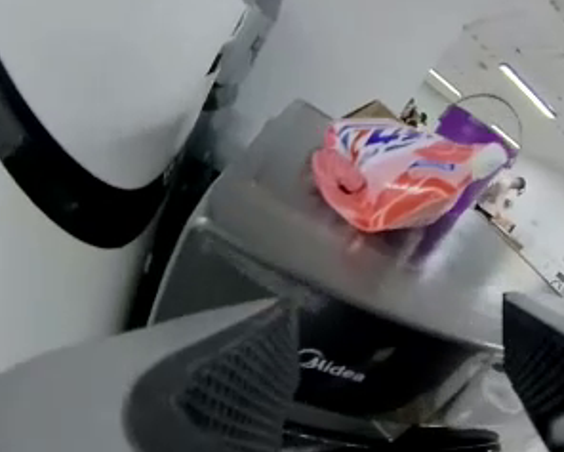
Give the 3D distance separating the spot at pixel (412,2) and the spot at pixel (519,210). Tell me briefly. They're about 608.0 cm apart.
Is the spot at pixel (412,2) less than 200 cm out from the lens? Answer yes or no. yes
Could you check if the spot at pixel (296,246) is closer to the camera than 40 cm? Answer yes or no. yes
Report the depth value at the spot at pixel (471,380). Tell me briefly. The depth is 18.5 cm.
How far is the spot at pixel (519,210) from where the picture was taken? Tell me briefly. I'd say 493.0 cm.
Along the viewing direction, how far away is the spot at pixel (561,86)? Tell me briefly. Roughly 203.6 cm.
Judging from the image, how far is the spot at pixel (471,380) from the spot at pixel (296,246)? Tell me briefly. The distance is about 17.3 cm.
